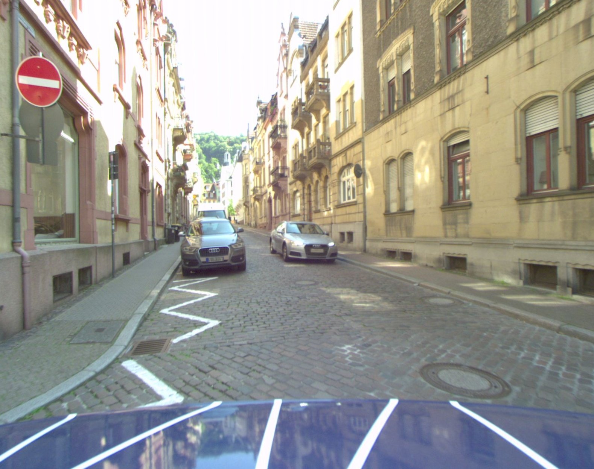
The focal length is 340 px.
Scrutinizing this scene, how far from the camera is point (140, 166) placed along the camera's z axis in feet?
43.0

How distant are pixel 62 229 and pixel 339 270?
7.71m

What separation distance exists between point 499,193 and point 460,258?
195 centimetres

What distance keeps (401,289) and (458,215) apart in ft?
8.79

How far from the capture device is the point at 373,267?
10.8 metres

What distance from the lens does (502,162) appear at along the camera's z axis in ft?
25.2

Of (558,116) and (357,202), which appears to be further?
(357,202)

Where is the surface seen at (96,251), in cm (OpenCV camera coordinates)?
(-467, 40, 774)

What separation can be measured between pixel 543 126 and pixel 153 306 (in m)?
8.43

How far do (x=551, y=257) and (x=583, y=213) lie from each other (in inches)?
37.9

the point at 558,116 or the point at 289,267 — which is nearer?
the point at 558,116

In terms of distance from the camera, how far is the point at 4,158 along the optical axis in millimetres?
4302

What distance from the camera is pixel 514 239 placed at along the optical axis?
750cm

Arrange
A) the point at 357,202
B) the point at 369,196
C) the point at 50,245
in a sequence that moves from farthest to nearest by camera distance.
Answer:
the point at 357,202
the point at 369,196
the point at 50,245

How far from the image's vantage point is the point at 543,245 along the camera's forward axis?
686 cm

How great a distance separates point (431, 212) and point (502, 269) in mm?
2861

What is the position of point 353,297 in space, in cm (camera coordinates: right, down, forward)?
(112, 127, 705)

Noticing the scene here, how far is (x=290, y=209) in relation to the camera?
2791cm

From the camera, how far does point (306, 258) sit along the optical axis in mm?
11449

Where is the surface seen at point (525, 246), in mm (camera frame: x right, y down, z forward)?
(4613, 234, 7237)

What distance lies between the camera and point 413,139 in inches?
429

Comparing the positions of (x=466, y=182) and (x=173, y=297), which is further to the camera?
(x=466, y=182)

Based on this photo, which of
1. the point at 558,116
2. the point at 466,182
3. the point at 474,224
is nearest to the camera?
the point at 558,116
